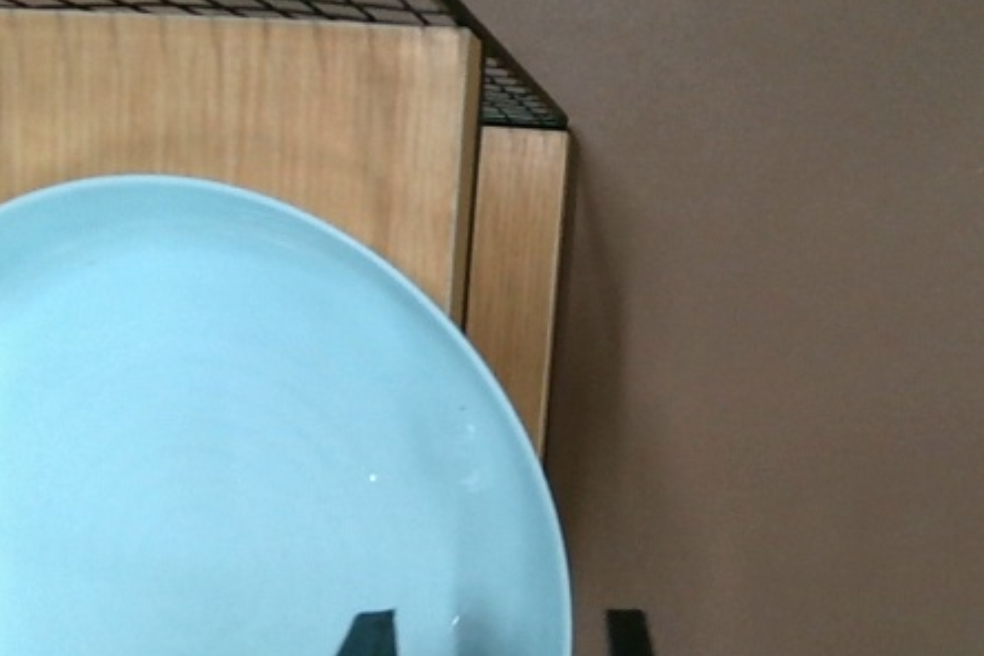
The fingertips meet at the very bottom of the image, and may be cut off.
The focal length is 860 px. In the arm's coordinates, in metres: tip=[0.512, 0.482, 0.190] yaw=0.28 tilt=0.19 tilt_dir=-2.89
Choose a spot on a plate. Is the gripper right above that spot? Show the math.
Plate: pixel (162, 433)
Spot straight below the gripper: (515, 622)
Offset right in the image: about -0.083 m
Offset up in the image: about 0.035 m
Image right, in the arm's axes = (cos(yaw), sin(yaw)) = (cos(0.28), sin(0.28)) = (0.961, 0.276)
Image up, in the arm's axes = (-sin(yaw), cos(yaw)) = (-0.276, 0.961)
Move = offset right * image right + offset up * image up = -0.083 * (0.961, 0.276) + 0.035 * (-0.276, 0.961) = (-0.089, 0.011) m
Target = tip + move = (0.512, 0.482) + (-0.089, 0.011) = (0.423, 0.493) m
Length of the move = sqrt((-0.089)^2 + 0.011^2) = 0.090 m
Lined up (within 0.02 m)? 0.090 >= 0.02, so no
